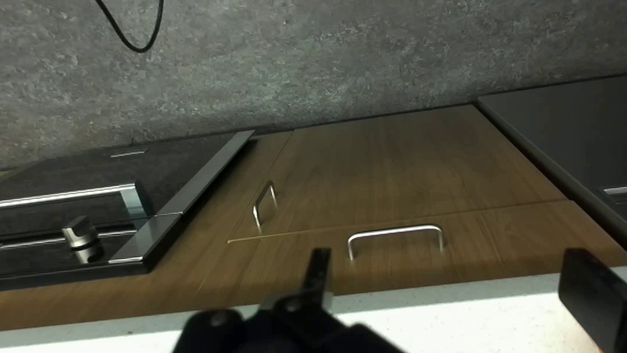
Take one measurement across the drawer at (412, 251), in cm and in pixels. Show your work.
True size ≈ 43.8 cm
Opposite edges: (212, 274), (603, 231)
Apparent size = √((603 - 212)² + (274 - 231)²) = 393 px
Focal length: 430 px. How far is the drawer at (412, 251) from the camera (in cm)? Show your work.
Depth = focal length × true size / apparent size = 430 × 43.8 / 393 = 47.9 cm
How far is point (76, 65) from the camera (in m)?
1.148
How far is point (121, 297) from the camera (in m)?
0.493
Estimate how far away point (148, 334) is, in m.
0.397
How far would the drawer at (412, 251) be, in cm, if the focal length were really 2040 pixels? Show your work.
Depth = focal length × true size / apparent size = 2040 × 43.8 / 393 = 227.4 cm
